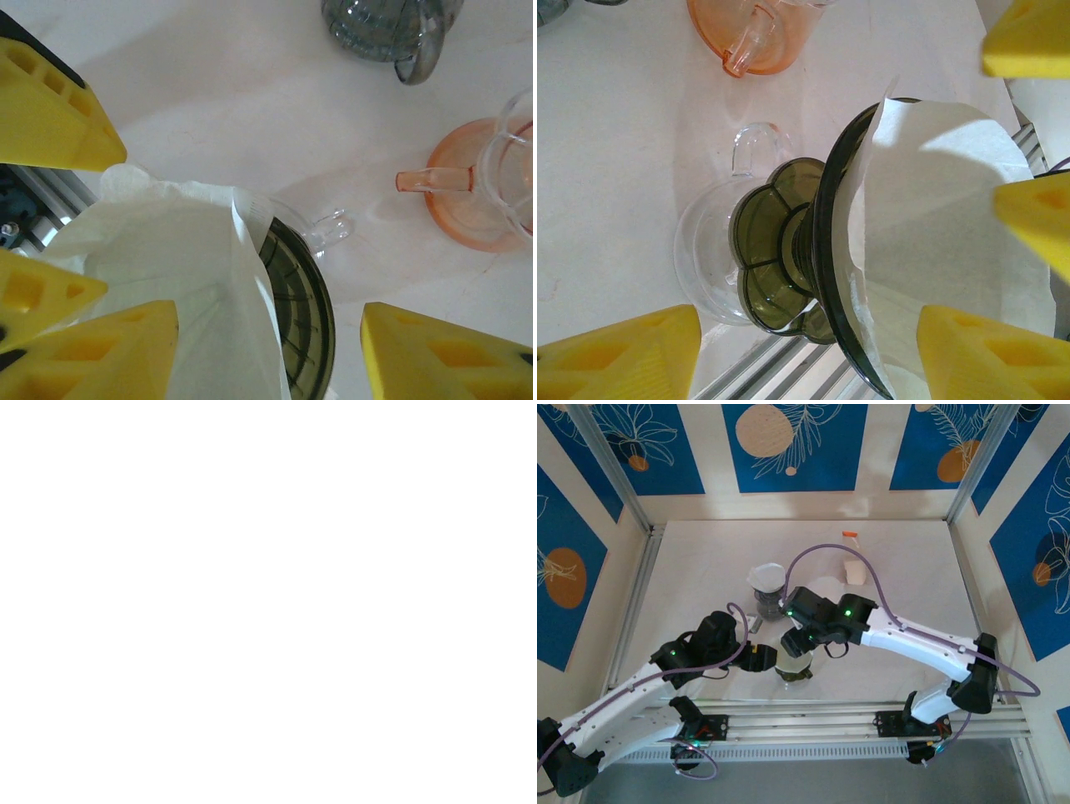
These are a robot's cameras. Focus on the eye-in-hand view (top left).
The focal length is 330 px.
**What's the approach-axis offset to the orange cup located at x=475, y=192 from the fingertips?
(a) 0.113 m
(b) 0.067 m
(c) 0.040 m**
(a)

**Is the orange cup located at x=475, y=192 right of the gripper or left of it?
(a) right
(b) left**
(a)

